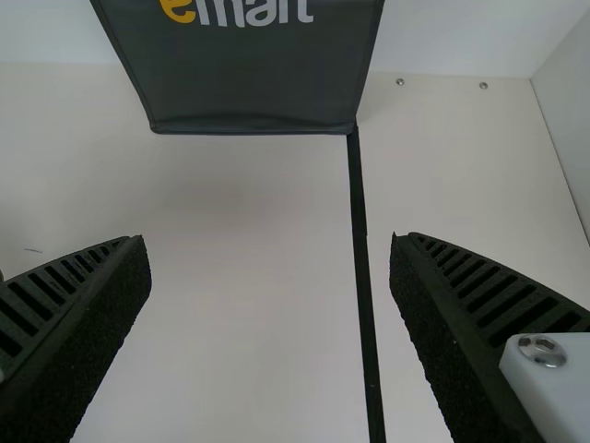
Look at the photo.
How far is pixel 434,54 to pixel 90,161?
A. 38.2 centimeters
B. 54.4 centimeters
B
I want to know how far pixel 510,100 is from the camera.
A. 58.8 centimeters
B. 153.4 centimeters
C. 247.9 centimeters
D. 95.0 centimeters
A
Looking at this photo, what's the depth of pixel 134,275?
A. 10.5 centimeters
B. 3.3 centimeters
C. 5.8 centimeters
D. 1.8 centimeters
A
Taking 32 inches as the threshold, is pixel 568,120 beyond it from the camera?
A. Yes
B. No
B
